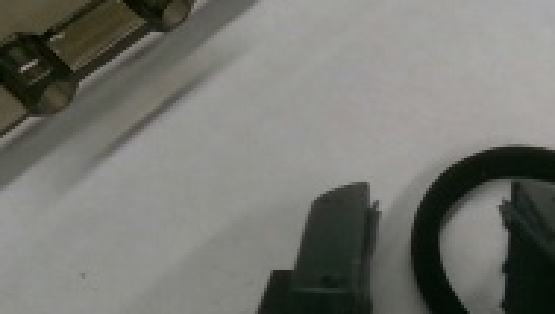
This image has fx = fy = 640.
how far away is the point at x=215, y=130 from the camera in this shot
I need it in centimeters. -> 12.9 cm or so.
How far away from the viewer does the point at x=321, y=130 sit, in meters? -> 0.128 m, roughly.
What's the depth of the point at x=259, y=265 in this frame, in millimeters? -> Roughly 115 mm from the viewpoint.
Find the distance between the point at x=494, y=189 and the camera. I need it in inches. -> Close to 4.7 in.
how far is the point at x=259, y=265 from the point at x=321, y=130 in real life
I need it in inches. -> Roughly 1.2 in.
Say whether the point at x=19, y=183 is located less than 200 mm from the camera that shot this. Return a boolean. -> true
